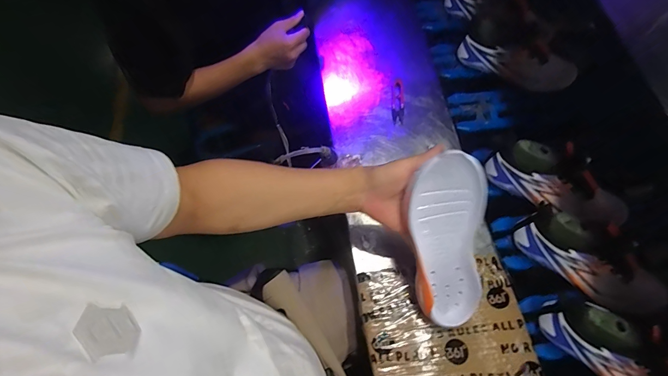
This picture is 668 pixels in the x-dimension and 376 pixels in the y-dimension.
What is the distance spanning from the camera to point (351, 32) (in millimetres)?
738

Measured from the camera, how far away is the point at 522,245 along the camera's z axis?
0.583 metres

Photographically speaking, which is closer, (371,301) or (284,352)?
(284,352)

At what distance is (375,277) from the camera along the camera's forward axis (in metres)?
0.552

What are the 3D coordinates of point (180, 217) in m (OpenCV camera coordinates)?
(-0.177, 0.034, 0.403)

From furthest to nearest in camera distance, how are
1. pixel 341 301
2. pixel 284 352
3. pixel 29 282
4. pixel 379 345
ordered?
1. pixel 341 301
2. pixel 379 345
3. pixel 284 352
4. pixel 29 282

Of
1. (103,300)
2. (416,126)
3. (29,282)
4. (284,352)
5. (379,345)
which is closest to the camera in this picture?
(29,282)

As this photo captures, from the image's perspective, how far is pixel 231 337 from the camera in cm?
31.6

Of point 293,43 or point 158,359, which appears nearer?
point 158,359

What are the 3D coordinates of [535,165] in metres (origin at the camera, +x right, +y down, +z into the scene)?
(0.332, -0.038, 0.581)

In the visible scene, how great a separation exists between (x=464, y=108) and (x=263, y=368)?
0.616 metres

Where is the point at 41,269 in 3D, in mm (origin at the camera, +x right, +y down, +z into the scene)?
(-154, 43, 184)

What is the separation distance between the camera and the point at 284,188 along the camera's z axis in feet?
1.451

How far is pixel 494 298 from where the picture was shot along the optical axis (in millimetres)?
539

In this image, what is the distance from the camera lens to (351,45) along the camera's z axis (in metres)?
0.729

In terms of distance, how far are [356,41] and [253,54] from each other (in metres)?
0.219

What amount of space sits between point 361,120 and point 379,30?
0.225 m

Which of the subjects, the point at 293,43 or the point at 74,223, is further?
the point at 293,43

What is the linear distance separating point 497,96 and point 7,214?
0.790 meters

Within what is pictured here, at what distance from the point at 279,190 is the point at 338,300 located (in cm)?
26.3

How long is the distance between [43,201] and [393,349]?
1.519 feet

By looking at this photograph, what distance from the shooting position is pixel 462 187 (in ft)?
1.459

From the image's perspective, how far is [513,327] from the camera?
1.715ft
